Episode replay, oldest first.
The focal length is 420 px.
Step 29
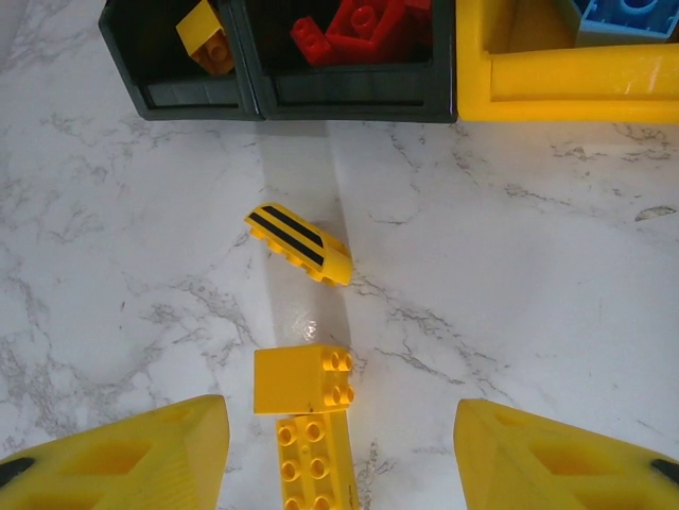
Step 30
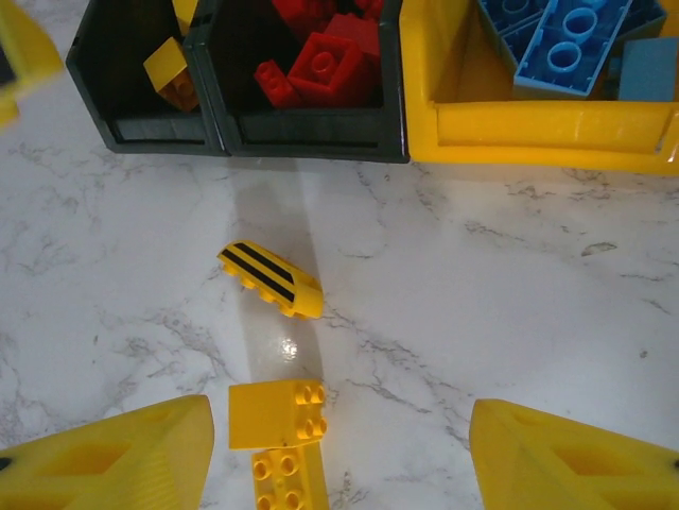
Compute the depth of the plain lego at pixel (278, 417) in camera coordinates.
20.4 centimetres, roughly.
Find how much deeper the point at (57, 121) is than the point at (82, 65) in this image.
The point at (57, 121) is 13.5 centimetres farther back.
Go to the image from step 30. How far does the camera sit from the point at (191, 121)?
It's about 26.7 centimetres away.
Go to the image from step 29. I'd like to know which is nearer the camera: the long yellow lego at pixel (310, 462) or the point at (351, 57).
It's the long yellow lego at pixel (310, 462).
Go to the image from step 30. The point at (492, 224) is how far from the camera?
21.8 centimetres, roughly.
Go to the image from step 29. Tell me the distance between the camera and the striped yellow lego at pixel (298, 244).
Estimated at 22.0 centimetres.
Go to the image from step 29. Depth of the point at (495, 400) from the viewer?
Looks like 18.9 centimetres.
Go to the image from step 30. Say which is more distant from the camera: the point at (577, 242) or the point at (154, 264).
The farther one is the point at (154, 264).
